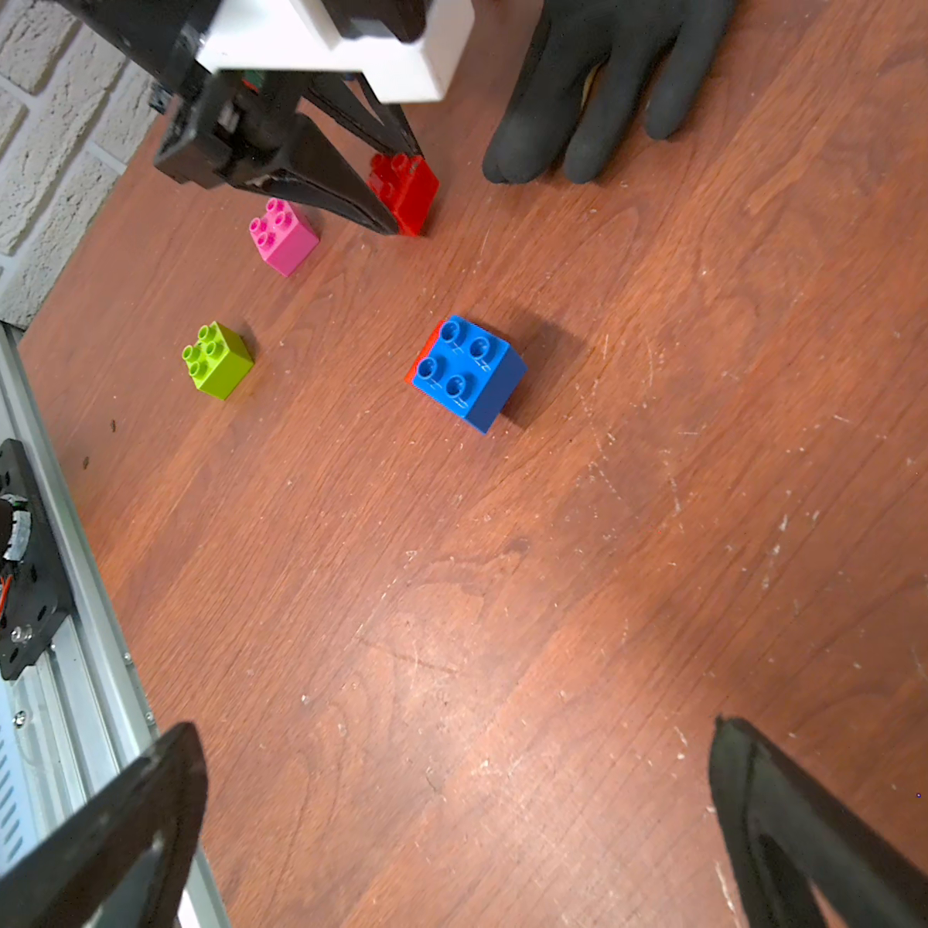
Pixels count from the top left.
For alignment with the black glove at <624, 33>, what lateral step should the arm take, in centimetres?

Right 6.9cm

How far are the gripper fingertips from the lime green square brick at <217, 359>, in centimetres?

28.0cm

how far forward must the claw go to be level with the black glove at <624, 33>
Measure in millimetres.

218mm

